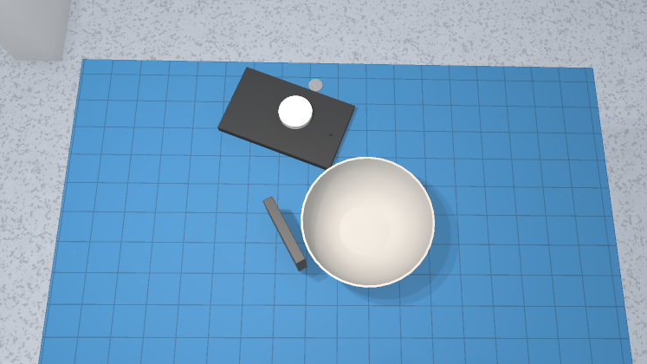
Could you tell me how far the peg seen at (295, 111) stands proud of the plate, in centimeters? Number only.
1.0

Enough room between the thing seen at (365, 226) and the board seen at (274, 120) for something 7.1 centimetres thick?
no

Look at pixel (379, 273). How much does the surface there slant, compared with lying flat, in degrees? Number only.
52

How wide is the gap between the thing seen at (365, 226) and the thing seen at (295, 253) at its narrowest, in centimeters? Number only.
0.9

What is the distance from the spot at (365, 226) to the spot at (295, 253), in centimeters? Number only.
13.7

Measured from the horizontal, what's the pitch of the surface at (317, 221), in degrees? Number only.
52

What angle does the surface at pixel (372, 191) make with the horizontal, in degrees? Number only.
39

